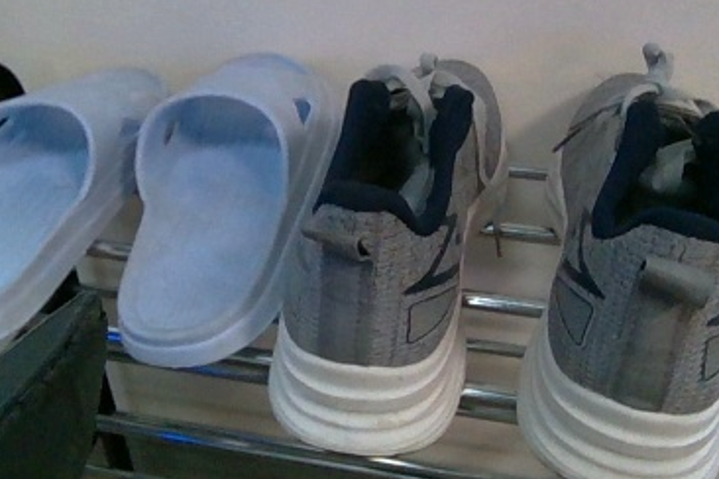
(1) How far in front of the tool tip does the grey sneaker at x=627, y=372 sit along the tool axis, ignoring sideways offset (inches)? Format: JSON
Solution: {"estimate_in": 4.7}
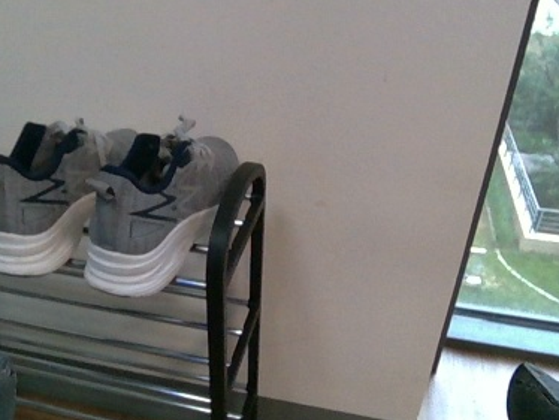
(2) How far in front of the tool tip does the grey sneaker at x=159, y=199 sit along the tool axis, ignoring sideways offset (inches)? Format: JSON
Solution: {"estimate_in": 15.4}
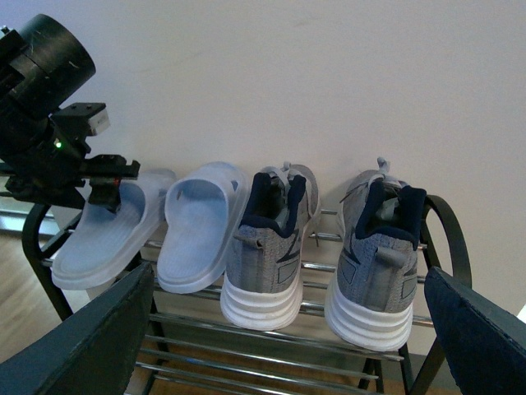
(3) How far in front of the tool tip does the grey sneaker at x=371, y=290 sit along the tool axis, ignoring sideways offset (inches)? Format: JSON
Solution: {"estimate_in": 4.8}
